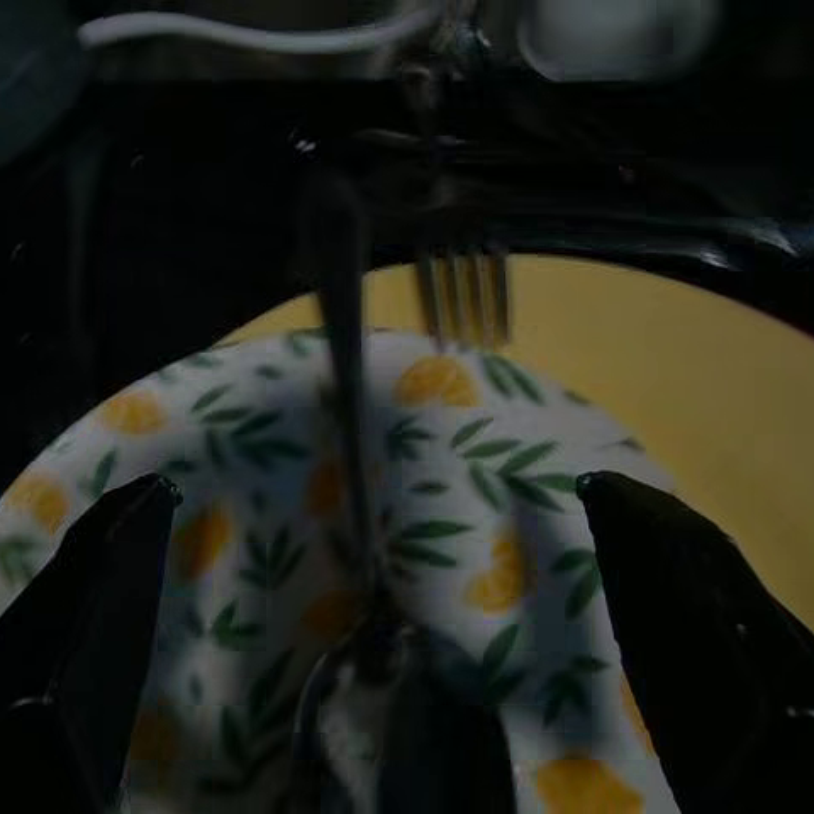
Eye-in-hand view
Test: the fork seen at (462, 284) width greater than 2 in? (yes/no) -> no
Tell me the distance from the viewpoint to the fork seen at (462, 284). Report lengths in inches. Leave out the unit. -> 6.3
